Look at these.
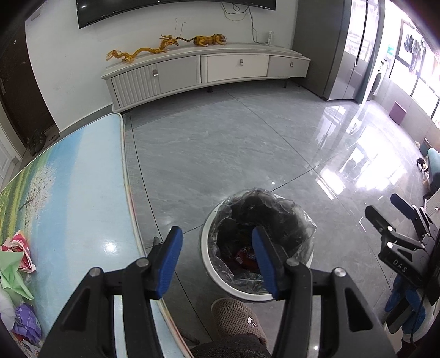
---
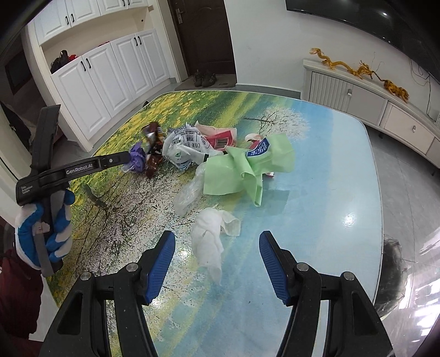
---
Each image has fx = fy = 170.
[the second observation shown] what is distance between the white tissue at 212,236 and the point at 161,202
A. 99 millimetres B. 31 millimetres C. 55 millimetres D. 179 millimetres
A
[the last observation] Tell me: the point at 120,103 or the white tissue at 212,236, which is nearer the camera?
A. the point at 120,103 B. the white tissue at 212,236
B
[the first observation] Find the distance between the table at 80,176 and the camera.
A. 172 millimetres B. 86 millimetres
A
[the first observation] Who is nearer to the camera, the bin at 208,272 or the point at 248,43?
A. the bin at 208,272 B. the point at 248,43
A
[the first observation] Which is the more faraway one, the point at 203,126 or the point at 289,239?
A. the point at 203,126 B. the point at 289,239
A
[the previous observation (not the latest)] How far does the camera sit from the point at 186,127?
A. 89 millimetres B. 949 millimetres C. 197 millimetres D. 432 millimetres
B
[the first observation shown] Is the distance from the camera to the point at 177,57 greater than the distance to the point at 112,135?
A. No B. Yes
B
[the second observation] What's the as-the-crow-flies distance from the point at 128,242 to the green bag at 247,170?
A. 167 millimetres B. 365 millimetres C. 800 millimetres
A
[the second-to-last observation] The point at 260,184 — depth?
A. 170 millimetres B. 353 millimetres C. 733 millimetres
C
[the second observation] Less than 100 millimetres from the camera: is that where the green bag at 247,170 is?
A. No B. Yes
A
